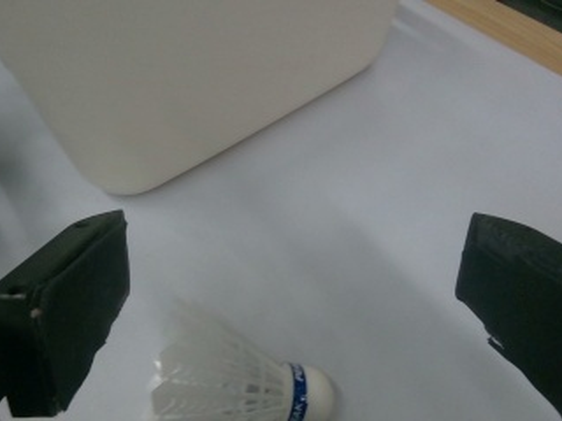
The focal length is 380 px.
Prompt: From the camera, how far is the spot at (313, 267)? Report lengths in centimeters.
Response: About 21.6 cm.

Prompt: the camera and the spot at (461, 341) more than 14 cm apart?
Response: Yep.

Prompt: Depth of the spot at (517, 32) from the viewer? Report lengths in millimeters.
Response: 388 mm from the camera.

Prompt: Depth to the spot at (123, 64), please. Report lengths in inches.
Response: Approximately 5.9 in.

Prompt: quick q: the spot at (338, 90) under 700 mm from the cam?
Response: Yep.

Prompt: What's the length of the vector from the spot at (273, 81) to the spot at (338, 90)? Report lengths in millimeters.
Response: Around 87 mm, point to point.

